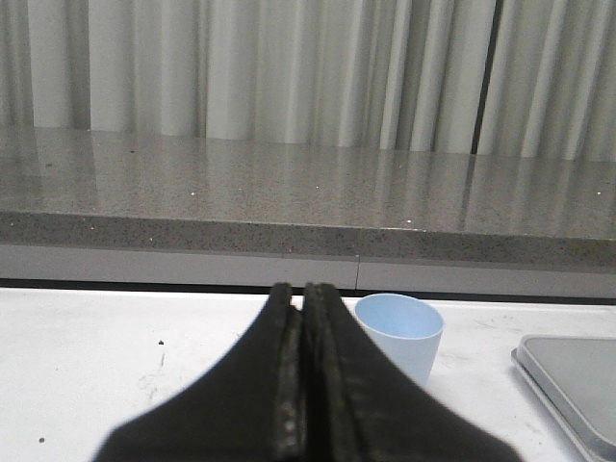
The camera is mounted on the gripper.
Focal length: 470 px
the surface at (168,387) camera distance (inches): 16.5
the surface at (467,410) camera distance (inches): 16.4
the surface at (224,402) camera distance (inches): 2.6
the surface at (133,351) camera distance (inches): 18.3
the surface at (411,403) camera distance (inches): 2.7
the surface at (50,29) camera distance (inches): 41.0
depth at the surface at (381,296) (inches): 17.2
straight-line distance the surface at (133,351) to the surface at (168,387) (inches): 2.7
